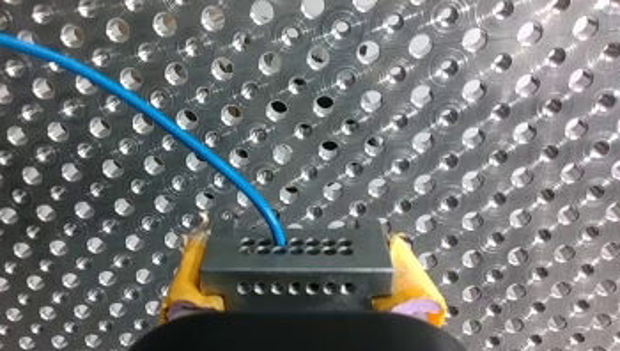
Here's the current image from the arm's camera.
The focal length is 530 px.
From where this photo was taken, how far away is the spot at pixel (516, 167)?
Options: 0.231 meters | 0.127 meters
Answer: 0.231 meters
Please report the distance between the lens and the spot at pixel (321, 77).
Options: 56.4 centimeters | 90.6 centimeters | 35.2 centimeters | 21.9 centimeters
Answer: 21.9 centimeters
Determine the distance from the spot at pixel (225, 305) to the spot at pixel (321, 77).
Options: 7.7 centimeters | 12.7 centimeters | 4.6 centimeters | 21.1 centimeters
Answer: 12.7 centimeters
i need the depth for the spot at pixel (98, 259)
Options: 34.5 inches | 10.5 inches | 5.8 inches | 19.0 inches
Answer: 10.5 inches
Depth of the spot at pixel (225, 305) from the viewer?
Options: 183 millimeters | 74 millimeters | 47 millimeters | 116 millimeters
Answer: 116 millimeters
